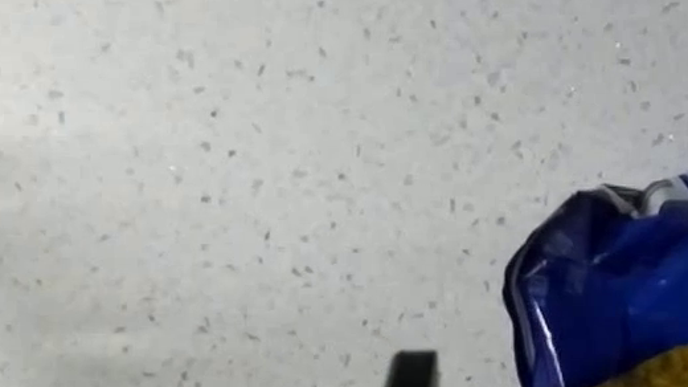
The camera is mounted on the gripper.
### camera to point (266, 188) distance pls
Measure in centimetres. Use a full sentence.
Looking through the camera, point (266, 188) is about 29.2 cm away.

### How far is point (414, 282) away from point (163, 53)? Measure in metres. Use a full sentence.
The 3D distance between point (414, 282) and point (163, 53) comes to 0.096 m.

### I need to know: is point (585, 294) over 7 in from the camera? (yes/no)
Yes

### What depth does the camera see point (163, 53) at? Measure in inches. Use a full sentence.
In camera coordinates, point (163, 53) has a depth of 11.5 in.

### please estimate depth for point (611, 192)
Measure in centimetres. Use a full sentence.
Point (611, 192) appears at a camera distance of 22.2 cm.

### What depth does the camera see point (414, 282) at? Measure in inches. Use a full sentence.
Looking through the camera, point (414, 282) is about 11.3 in away.

